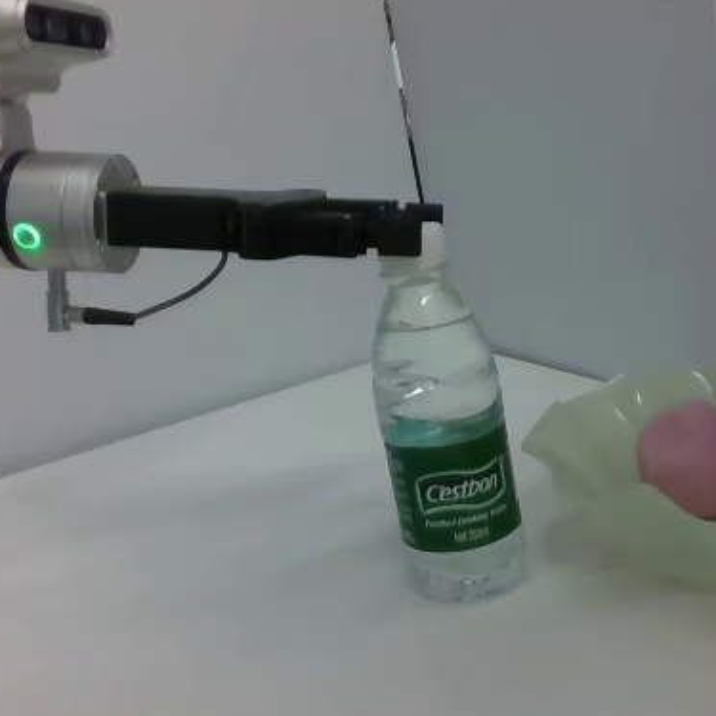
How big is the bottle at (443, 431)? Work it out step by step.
Real span ≈ 16.6 cm
Edge pixels: (415, 258), (471, 599)
Apparent span = √((471 - 415)² + (599 - 258)²) = 346 px
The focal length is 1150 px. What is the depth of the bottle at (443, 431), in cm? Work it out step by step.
Distance from the camera = focal length × real span / apparent span = 1150 × 16.6 / 346 = 55.2 cm
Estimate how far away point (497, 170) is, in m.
0.897
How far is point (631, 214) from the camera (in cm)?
76.9
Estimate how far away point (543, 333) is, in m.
0.908
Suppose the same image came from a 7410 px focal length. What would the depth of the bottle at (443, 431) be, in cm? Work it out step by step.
Distance from the camera = focal length × real span / apparent span = 7410 × 16.6 / 346 = 355.5 cm
